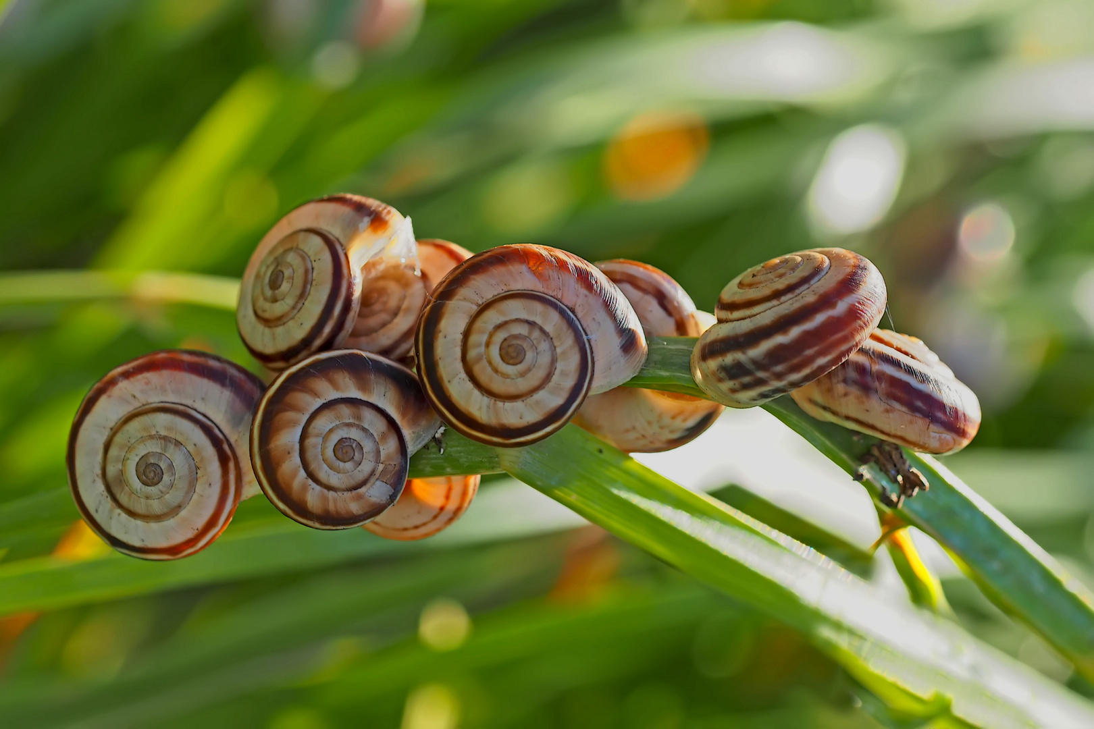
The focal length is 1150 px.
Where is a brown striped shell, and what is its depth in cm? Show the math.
Location: (523, 342)
Edge pixels: (423, 377), (630, 307)
Size in the image = sqrt((630 - 423)^2 + (377 - 307)^2) = 219 px
Physical size: about 1.6 cm
Depth = focal length * physical size / size in the image = 1150 * 1.6 / 219 = 8.4 cm
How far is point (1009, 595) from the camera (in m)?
0.089
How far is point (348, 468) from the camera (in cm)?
8.3
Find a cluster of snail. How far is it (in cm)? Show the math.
Location: (467, 372)
Edge pixels: (73, 424), (914, 339)
Size in the image = sqrt((914 - 73)^2 + (424 - 339)^2) = 845 px
Physical size: about 6.2 cm
Depth = focal length * physical size / size in the image = 1150 * 6.2 / 845 = 8.4 cm
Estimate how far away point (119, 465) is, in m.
0.085
